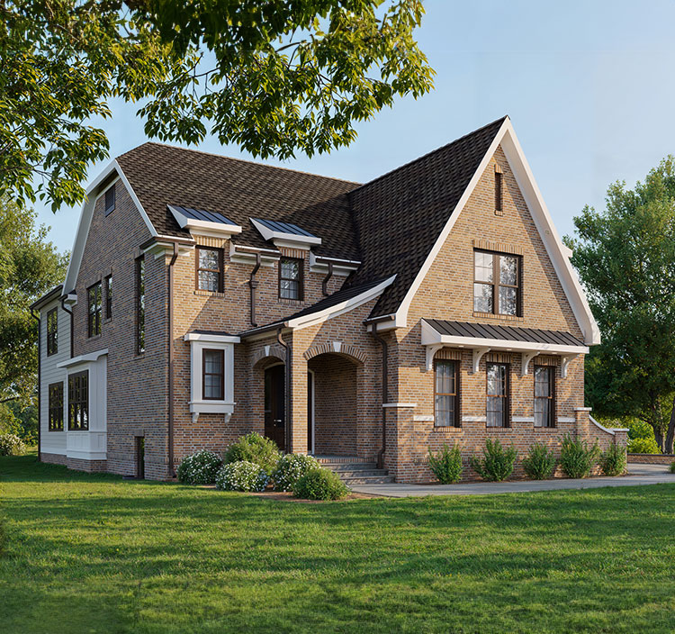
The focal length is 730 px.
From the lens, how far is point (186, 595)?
6977 mm

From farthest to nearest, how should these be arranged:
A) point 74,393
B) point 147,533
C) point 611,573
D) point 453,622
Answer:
point 74,393 > point 147,533 > point 611,573 > point 453,622

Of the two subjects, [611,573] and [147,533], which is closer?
[611,573]

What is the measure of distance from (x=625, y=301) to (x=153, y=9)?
98.4 feet

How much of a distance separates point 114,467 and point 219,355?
5837 millimetres

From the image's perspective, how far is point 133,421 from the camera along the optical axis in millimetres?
21250

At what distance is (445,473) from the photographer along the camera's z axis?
1794 cm

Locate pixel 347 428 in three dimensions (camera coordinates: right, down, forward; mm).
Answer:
(285, 3056, 19969)

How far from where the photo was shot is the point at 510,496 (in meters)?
13.8

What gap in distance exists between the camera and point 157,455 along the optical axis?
19438mm

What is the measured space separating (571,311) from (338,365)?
7264 millimetres

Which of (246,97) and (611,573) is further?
(246,97)

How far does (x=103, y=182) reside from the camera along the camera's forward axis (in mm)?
24312

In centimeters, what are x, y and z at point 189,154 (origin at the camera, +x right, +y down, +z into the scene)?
(-490, -537, 2402)

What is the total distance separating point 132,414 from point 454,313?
9806 millimetres

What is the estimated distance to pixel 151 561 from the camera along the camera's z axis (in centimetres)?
843

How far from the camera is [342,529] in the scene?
34.5ft

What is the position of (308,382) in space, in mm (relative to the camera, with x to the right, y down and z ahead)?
(-852, 1901, 21156)

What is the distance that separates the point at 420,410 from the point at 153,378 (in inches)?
289

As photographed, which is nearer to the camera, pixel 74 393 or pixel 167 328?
pixel 167 328

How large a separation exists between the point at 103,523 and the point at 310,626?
6.18m

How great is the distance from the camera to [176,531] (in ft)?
33.8

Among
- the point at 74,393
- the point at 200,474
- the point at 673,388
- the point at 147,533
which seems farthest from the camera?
the point at 673,388
